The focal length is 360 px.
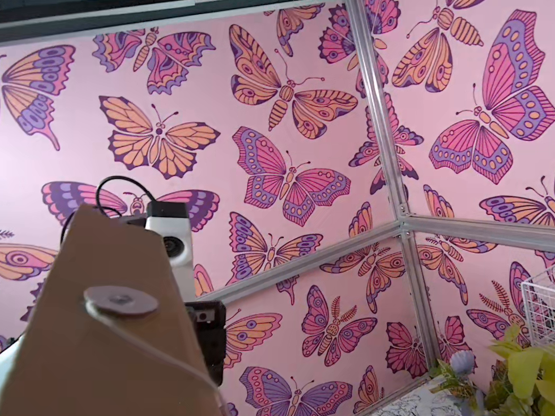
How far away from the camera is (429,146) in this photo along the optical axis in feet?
2.48

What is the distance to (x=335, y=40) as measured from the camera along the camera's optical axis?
883 millimetres

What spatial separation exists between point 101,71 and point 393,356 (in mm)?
925

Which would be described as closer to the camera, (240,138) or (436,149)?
(436,149)

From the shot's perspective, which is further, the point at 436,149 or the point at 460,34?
the point at 436,149

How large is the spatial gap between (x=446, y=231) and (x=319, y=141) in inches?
14.22

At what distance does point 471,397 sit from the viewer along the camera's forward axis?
50.8 cm

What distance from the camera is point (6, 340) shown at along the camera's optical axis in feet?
2.51

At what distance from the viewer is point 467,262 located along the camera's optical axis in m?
0.73

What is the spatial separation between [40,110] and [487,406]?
0.93 m

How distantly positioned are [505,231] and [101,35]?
2.744ft

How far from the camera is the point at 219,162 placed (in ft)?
2.76

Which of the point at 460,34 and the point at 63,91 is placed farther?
the point at 63,91

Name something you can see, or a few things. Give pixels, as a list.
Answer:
- disc (120, 300)

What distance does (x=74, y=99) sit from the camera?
2.575 ft

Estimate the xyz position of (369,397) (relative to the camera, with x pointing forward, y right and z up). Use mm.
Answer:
(926, 256, -487)

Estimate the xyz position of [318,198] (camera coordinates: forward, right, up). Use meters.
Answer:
(0.884, 0.107, 0.021)

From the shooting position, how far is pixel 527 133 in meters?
0.52
